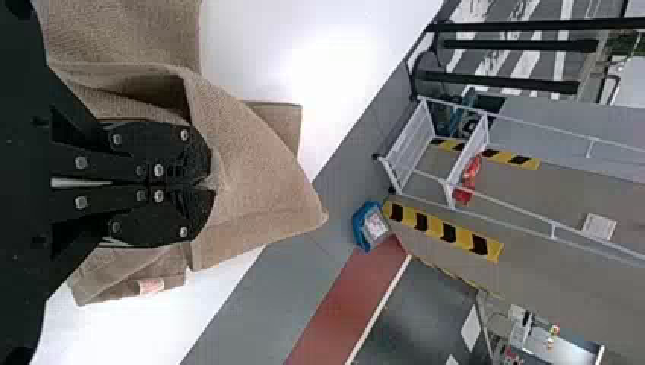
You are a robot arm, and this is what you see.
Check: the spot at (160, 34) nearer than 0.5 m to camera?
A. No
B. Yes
B

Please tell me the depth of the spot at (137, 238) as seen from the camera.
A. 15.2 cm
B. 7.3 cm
A

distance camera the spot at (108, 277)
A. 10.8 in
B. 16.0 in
A

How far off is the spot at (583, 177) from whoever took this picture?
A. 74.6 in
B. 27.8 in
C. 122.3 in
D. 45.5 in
A

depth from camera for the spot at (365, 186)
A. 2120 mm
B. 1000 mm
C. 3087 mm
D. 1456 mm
A

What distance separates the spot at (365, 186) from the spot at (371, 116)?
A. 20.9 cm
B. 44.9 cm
B

